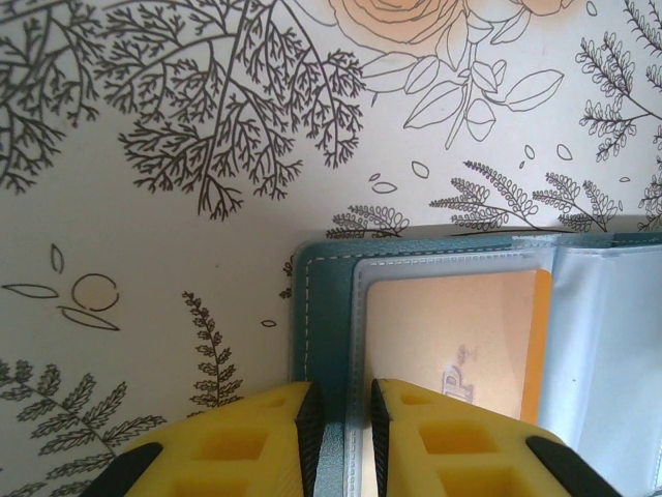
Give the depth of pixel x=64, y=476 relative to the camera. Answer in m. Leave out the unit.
0.077
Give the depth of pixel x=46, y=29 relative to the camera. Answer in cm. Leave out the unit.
6.3
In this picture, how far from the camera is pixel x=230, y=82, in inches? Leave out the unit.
2.9
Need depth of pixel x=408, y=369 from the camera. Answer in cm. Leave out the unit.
9.9
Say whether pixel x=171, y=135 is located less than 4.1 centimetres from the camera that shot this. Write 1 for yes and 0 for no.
0
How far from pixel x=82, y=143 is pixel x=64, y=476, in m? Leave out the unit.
0.063
